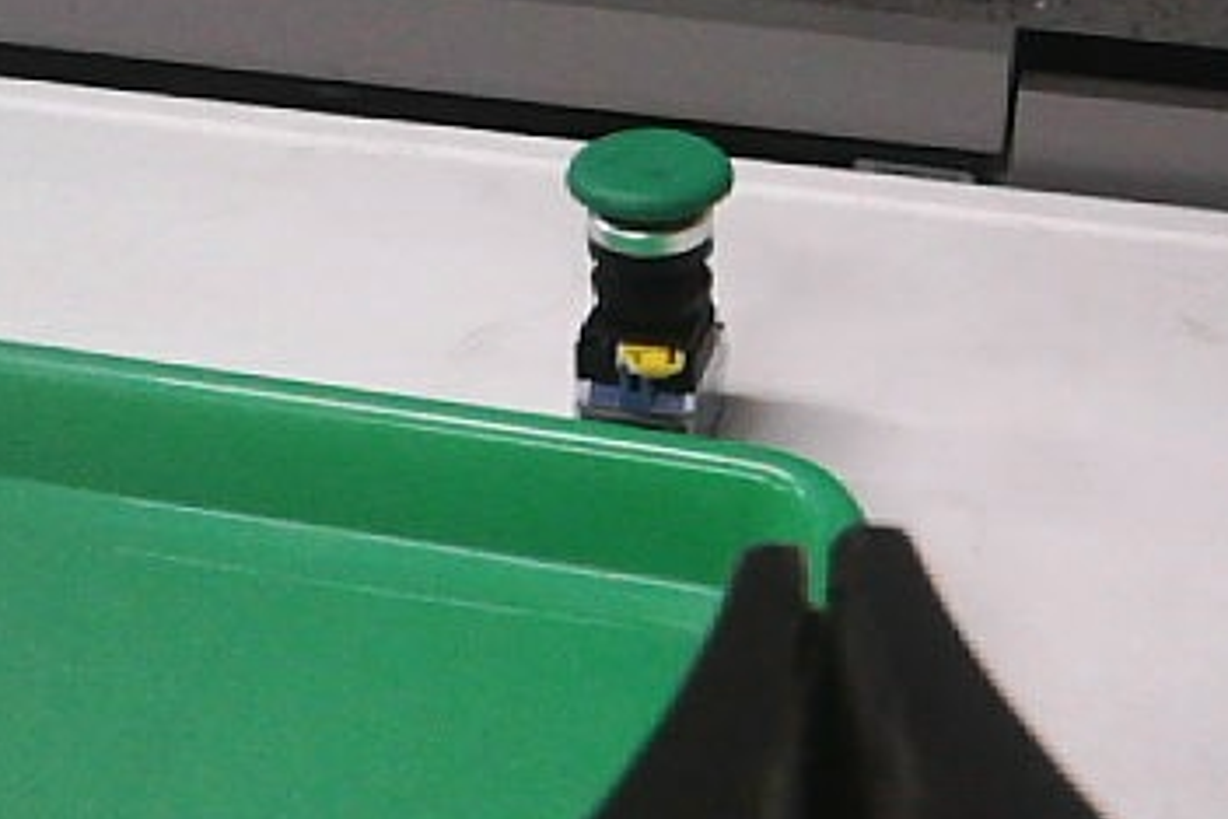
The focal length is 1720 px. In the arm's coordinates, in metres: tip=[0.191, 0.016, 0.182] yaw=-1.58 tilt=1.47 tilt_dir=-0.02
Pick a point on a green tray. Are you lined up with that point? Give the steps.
Green tray: at (225, 691)
Where the gripper would land if lowered vertically: below the image
Gap right in the image ≈ -0.116 m
Gap up in the image ≈ 0.178 m
Image right, in the arm's axes = (cos(yaw), sin(yaw)) = (cos(-1.58), sin(-1.58)) = (-0.009, -1.000)
Image up, in the arm's axes = (-sin(yaw), cos(yaw)) = (1.000, -0.009)
Move = gap right * image right + gap up * image up = -0.116 * (-0.009, -1.000) + 0.178 * (1.000, -0.009) = (0.179, 0.114) m
Target = tip + move = (0.191, 0.016) + (0.179, 0.114) = (0.370, 0.130) m
Distance to move = sqrt(0.179^2 + 0.114^2) = 0.212 m
Lined up (within 0.02 m)? 0.212 >= 0.02, so no
